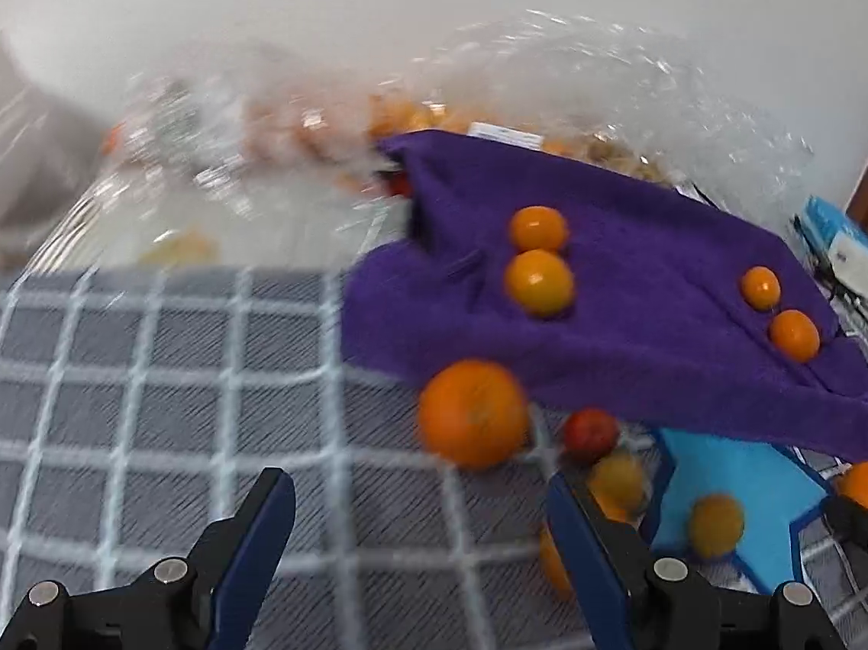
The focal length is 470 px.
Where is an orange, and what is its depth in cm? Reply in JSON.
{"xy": [474, 406], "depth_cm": 16.2}
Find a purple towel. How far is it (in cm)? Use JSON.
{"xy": [690, 330], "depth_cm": 25.1}
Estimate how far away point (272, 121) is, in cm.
26.0
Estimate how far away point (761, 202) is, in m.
0.403
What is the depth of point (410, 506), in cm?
15.9
